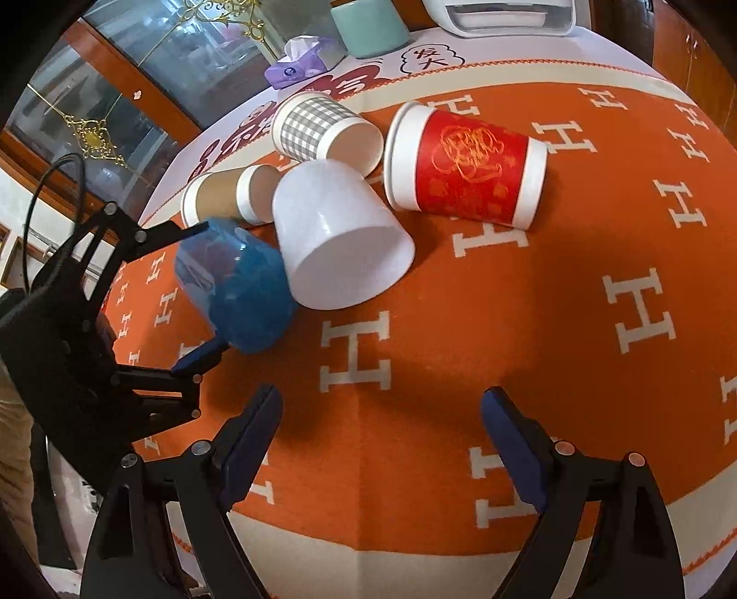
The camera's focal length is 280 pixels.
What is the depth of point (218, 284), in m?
0.143
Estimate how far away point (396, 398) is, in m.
0.146
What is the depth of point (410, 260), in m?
0.159
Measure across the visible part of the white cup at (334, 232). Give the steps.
Physical size ≈ 6.1 cm
Edge pixels: (279, 246), (395, 217)
Apparent size = √((395 - 279)² + (246 - 217)²) = 120 px
